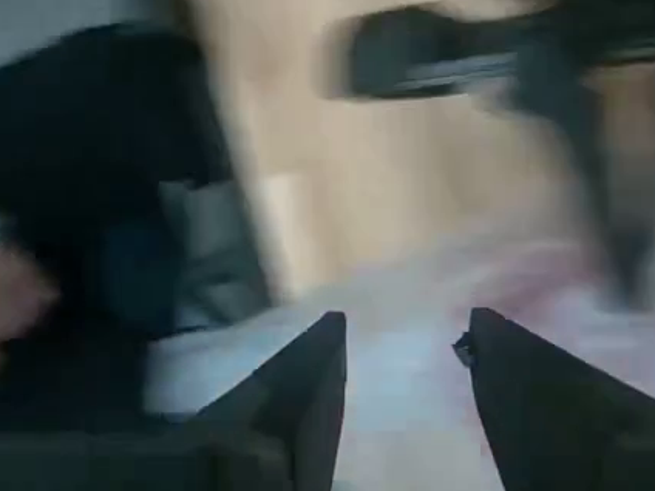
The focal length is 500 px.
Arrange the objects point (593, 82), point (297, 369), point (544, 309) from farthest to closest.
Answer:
point (544, 309)
point (593, 82)
point (297, 369)

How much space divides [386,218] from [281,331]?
10.7 centimetres

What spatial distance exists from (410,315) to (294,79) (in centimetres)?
17.5

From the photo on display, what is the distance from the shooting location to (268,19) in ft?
1.14

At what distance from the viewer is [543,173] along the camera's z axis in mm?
268

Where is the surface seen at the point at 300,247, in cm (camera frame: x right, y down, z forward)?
(-1.7, 0.2, 33.6)

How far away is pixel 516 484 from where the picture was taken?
0.264ft

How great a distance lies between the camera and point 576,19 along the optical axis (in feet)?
0.53

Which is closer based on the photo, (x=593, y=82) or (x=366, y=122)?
(x=593, y=82)

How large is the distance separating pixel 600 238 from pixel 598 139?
0.04 m

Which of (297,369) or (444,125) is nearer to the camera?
(297,369)

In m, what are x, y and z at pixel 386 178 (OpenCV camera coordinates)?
(0.037, -0.041, 0.308)

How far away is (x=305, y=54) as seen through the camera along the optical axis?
33.5 cm

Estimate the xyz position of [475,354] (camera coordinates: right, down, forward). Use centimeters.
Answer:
(2.9, 2.2, 9.8)

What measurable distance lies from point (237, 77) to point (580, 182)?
0.26 metres

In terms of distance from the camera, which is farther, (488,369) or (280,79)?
(280,79)

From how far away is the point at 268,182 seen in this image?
0.35 metres

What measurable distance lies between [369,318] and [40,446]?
11.20 inches

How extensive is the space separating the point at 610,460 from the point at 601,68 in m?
0.15

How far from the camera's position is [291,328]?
340mm

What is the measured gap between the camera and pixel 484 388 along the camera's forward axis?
93 millimetres

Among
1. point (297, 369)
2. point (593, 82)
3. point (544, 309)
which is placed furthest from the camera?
point (544, 309)

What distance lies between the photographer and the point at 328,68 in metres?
0.33
